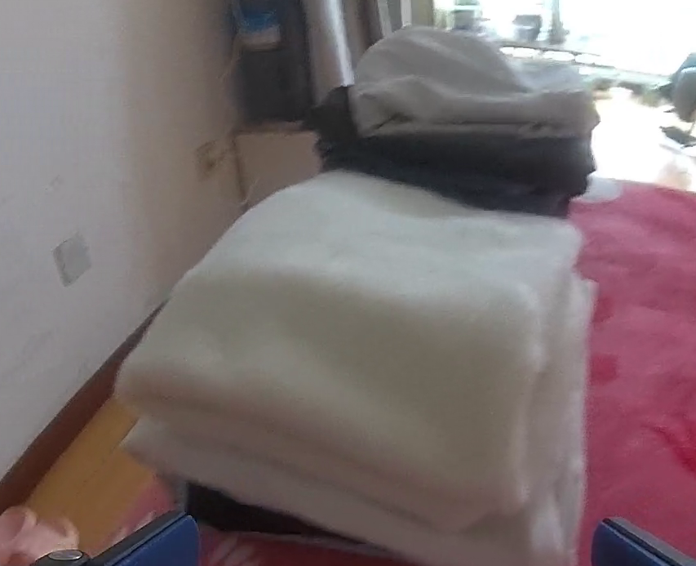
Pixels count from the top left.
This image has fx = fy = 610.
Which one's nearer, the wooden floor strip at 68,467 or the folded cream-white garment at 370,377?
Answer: folded cream-white garment
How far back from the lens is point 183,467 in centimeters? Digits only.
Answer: 31.5
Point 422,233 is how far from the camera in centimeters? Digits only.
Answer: 38.0
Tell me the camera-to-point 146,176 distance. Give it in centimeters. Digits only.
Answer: 135.6
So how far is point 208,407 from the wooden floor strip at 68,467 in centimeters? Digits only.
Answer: 100.9
